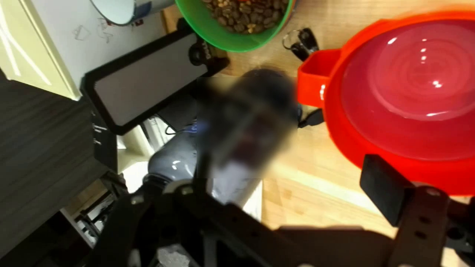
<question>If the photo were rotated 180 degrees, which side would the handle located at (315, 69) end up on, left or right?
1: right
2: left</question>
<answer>2: left</answer>
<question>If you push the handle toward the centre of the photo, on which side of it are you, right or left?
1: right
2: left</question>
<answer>1: right</answer>
